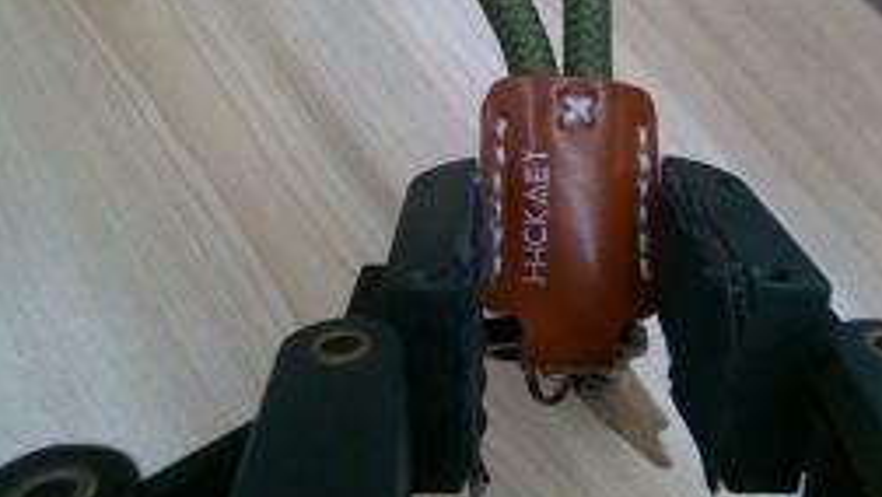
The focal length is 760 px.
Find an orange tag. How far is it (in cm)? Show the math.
Location: (572, 162)
Endpoints: (570, 78), (570, 372)
Span in pixels = 372 - 78 = 294 px
Real span ≈ 3.8 cm
Depth = focal length × real span / span in pixels = 760 × 3.8 / 294 = 9.8 cm
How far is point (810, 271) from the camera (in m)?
0.076
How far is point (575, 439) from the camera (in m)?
0.193
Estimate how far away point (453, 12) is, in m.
0.230
